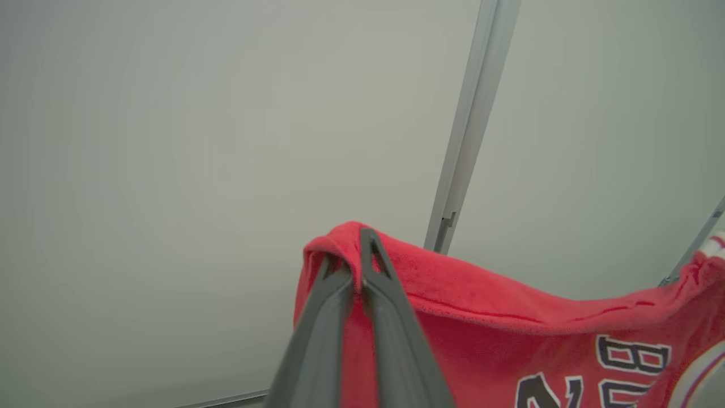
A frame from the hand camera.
What is the distance between the camera and the metal post at x=469, y=113?
Answer:
44.7 cm
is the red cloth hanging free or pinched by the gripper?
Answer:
pinched between the fingers
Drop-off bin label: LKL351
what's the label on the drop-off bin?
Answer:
LKL351
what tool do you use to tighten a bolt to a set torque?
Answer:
a torque wrench
Would you say the spot at x=170, y=141 sits under 21 cm away from the camera? Yes or no?
Answer:
no
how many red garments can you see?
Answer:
There's one red garment.
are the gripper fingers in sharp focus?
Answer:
No, they look blurry up close.
